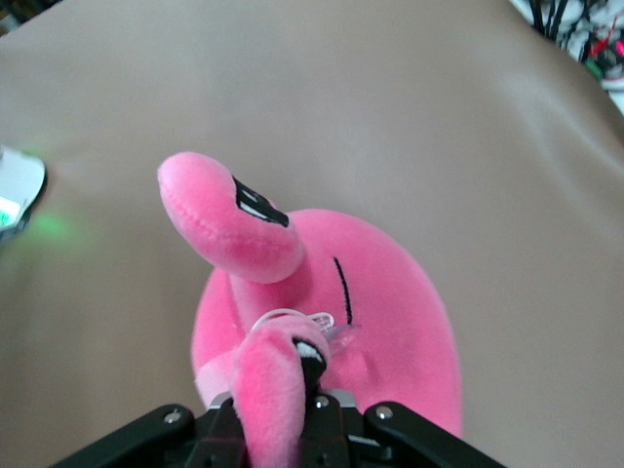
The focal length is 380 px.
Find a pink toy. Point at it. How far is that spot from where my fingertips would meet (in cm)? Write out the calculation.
Where the fingertips would meet: at (289, 372), depth ≈ 16.4 cm
Pink toy: at (310, 262), depth ≈ 17.2 cm
Ahead = object depth - fingertip depth = 17.2 - 16.4 = 0.8 cm
Right of the fingertips ≈ 0.9 cm
Down from the fingertips ≈ -4.7 cm
Straight-line distance = √(ahead² + right² + down²) = √(0.8² + 0.9² + (-4.7)²) = 4.9 cm
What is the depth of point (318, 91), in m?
0.665
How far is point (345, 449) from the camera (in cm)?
8.9
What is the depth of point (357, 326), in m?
0.165
